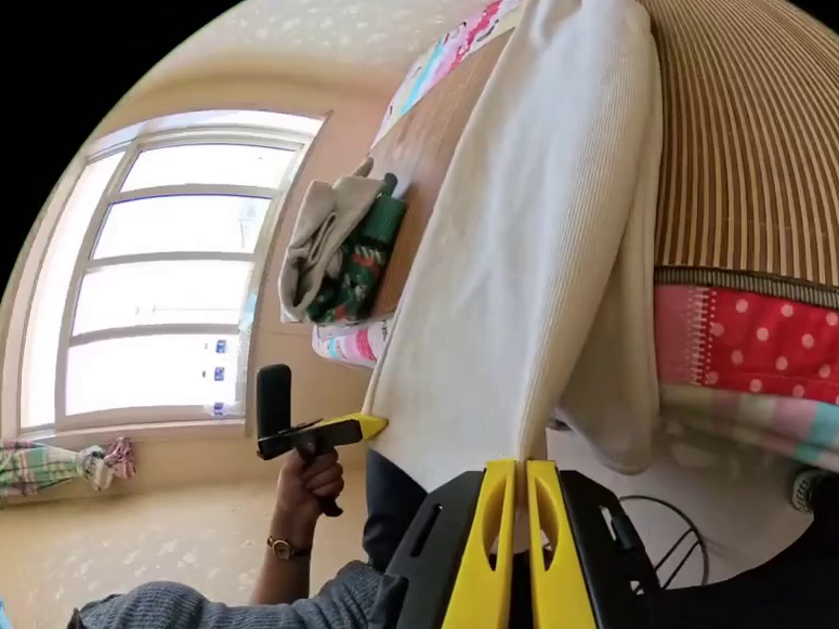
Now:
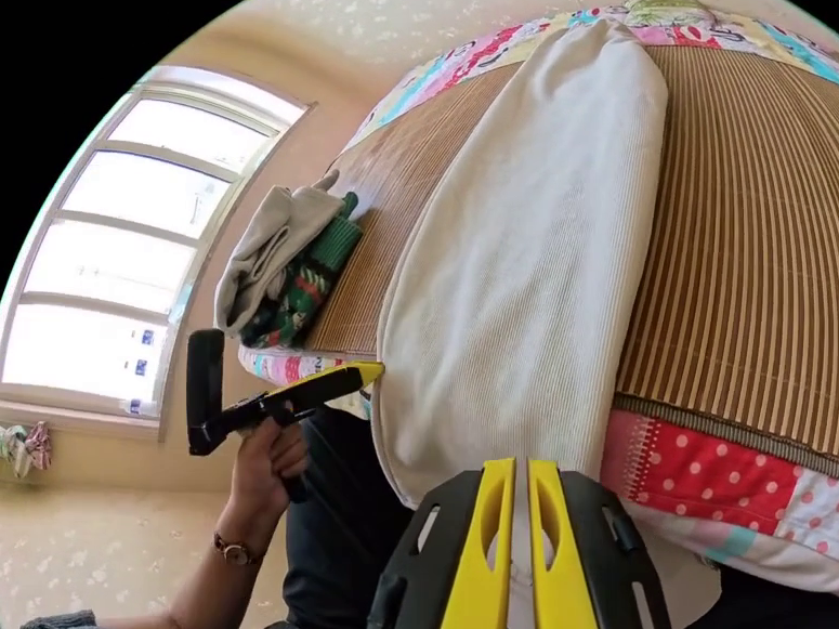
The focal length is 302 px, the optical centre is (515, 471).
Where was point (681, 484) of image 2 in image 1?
[751, 355]
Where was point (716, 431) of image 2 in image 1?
[776, 291]
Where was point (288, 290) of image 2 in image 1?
[347, 268]
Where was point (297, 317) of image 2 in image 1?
[359, 290]
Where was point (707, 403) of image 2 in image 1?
[760, 263]
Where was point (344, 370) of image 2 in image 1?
moved
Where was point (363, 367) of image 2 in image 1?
moved
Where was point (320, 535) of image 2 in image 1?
[396, 480]
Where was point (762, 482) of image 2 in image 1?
out of view
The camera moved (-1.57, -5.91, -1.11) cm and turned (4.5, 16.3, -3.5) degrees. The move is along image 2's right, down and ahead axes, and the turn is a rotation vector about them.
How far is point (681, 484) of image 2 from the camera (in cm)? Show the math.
In image 1: (751, 355)
Lens distortion: too large to triangulate
Depth ≈ 19.5 cm
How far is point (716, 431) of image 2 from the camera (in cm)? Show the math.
In image 1: (776, 291)
Lens distortion: too large to triangulate
Depth ≈ 17.5 cm
